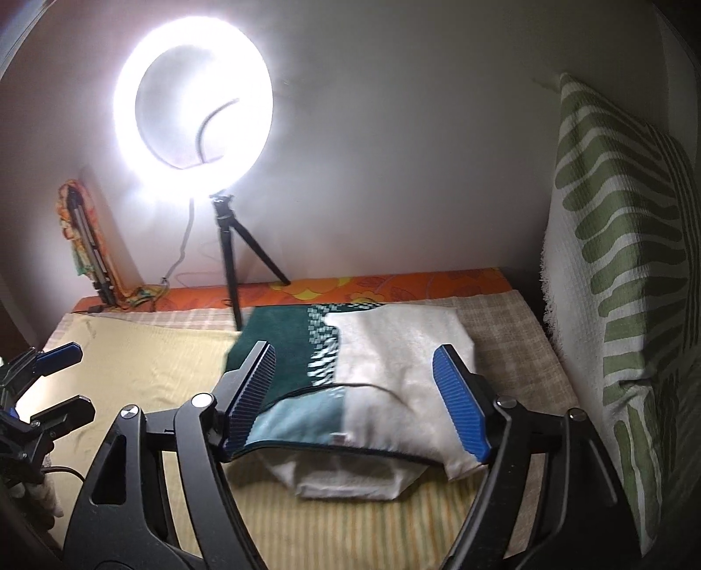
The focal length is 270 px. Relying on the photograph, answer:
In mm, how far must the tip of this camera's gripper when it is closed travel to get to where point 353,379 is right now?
140

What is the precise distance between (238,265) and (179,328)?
0.168m

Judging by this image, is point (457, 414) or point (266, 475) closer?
point (457, 414)

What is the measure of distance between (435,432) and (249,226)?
41.6cm

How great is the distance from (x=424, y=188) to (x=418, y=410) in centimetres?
32.4

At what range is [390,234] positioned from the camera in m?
0.455

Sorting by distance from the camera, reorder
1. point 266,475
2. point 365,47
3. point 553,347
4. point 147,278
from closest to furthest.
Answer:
point 266,475 → point 365,47 → point 553,347 → point 147,278

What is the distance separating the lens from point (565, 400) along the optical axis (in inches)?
9.52

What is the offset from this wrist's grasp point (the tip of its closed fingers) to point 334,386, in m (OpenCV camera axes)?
(-0.018, 0.073, 0.121)

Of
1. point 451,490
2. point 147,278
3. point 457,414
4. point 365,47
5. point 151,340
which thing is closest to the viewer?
point 457,414

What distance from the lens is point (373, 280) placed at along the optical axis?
0.495m

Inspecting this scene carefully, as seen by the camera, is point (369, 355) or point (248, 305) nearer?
point (369, 355)

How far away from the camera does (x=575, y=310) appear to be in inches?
12.13

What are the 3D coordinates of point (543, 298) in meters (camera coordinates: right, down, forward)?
(0.335, 0.040, 0.386)

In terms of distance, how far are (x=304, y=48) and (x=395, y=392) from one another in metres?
0.442

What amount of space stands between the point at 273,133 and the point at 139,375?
444 millimetres

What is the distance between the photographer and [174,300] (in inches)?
19.00

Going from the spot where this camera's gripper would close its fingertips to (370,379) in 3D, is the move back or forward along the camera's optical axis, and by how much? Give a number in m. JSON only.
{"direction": "forward", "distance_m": 0.121}

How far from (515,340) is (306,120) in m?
0.446

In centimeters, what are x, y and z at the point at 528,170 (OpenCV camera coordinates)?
(30.3, -18.1, 36.6)

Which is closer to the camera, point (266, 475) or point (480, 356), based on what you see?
point (266, 475)

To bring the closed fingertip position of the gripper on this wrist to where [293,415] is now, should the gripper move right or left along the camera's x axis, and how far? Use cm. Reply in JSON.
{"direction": "left", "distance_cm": 5.8}

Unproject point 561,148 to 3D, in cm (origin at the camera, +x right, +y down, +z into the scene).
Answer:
(33.8, -20.6, 30.0)

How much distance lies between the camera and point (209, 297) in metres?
0.485

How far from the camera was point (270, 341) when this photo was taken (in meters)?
0.302

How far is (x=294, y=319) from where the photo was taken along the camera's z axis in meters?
0.324

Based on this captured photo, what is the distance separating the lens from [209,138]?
0.961ft
